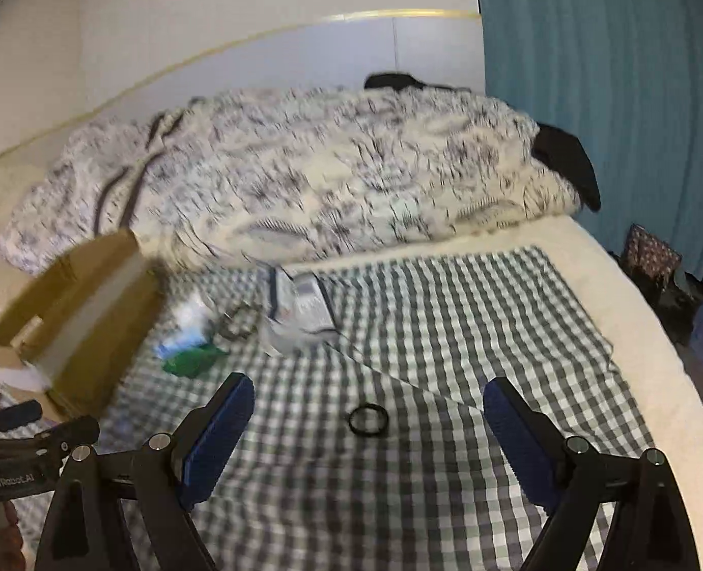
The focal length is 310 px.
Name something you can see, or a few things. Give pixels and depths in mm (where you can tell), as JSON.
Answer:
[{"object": "teal curtain", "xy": [624, 102]}, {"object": "clear plastic bag", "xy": [301, 311]}, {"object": "dark cord", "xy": [240, 323]}, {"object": "cardboard box", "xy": [89, 306]}, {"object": "patterned duvet", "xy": [318, 178], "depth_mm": 501}, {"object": "blue tissue pack", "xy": [181, 341], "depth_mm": 341}]

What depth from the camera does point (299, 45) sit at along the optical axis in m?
0.929

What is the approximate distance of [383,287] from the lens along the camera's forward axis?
0.401 m

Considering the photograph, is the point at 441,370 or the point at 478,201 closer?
the point at 441,370

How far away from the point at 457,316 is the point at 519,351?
86 millimetres

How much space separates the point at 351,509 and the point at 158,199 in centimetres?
61.7

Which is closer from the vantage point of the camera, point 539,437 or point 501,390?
point 539,437

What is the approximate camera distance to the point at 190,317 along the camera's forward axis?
15.53 inches

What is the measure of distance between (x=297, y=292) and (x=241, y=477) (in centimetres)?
23.0

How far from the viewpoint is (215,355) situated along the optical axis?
13.48 inches

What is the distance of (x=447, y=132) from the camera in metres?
0.532

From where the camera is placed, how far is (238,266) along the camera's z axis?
501mm

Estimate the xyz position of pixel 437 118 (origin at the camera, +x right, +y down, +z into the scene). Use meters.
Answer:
(0.167, -0.337, 0.553)

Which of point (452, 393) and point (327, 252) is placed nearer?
point (452, 393)

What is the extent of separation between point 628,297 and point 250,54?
1397mm

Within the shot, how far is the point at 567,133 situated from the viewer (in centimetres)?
58.1

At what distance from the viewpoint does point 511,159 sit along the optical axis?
526 mm

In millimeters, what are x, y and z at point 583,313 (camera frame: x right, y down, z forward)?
(256, 30, 278)
